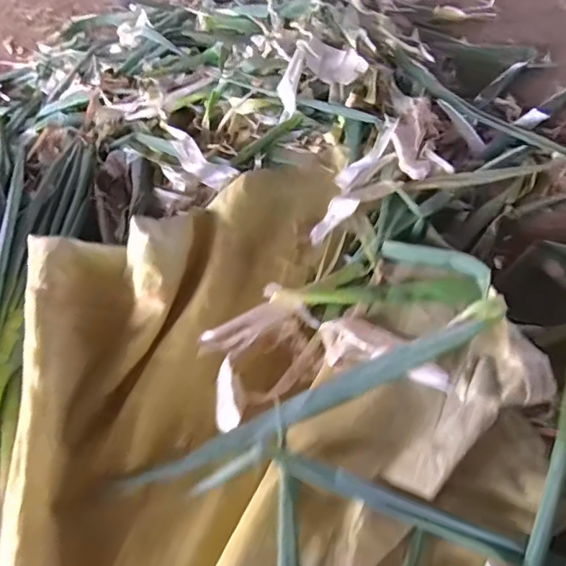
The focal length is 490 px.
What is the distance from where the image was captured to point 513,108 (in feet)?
3.24

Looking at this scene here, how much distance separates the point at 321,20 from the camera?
1065 mm

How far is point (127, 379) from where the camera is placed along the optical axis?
66.1cm

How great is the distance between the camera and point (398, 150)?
2.802 feet

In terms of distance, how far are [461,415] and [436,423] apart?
3.3 cm

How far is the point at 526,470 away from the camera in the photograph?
53.9cm

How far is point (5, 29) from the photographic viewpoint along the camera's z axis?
170.7 cm

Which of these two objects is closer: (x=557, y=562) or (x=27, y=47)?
(x=557, y=562)

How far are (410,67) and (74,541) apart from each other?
3.295 feet

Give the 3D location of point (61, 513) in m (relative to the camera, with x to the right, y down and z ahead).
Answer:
(-0.244, 0.254, 0.541)

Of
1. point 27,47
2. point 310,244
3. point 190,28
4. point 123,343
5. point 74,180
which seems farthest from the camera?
point 27,47

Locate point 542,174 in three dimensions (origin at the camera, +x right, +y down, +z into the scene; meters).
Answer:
(0.455, -0.190, 0.860)

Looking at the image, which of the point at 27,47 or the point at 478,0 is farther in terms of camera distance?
the point at 27,47

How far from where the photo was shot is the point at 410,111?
91.8 cm

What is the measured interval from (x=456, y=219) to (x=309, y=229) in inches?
9.63

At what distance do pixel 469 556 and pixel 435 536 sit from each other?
0.124 ft

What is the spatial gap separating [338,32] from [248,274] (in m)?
0.63

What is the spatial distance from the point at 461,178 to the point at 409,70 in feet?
1.11

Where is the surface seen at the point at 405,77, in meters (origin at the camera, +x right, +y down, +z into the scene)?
(0.257, -0.430, 1.025)

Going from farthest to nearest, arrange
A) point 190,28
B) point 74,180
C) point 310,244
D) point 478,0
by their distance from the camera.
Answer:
point 478,0
point 190,28
point 74,180
point 310,244

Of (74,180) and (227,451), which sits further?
(74,180)

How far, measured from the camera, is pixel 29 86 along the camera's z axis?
1366 mm

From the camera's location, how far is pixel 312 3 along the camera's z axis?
43.14 inches
